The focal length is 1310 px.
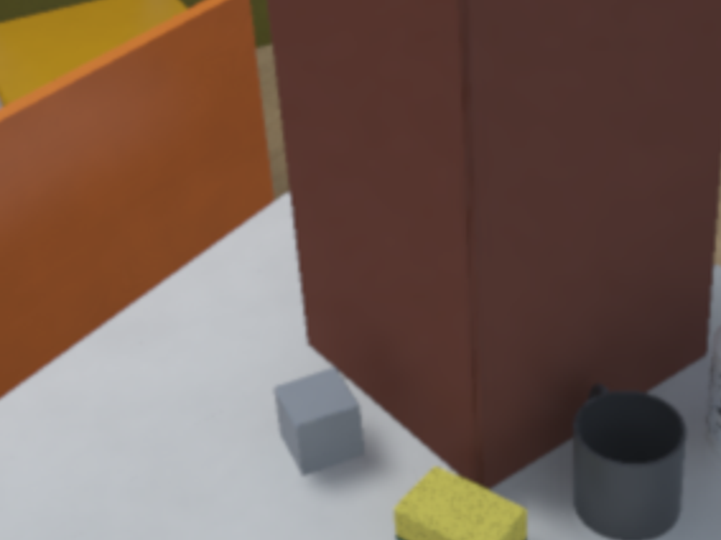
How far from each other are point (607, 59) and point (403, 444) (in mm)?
379

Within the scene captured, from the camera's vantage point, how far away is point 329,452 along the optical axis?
42.77 inches

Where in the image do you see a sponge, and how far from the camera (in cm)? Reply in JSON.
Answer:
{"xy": [462, 525], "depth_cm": 98.5}

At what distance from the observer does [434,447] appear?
1.093m

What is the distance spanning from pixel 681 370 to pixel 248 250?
46.1 centimetres

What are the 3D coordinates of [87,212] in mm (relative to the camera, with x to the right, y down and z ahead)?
(-292, -63, 1414)

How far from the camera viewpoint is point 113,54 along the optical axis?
54.41 inches

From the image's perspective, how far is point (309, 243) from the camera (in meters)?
1.140

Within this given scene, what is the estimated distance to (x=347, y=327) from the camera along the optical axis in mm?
1142

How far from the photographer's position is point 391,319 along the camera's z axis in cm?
106.8

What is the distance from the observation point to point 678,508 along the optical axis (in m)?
1.013

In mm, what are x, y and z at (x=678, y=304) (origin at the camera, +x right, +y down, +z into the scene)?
(270, 28, 1110)

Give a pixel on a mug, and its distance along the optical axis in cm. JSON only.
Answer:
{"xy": [628, 490], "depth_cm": 97.5}

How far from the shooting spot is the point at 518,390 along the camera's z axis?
3.369 ft
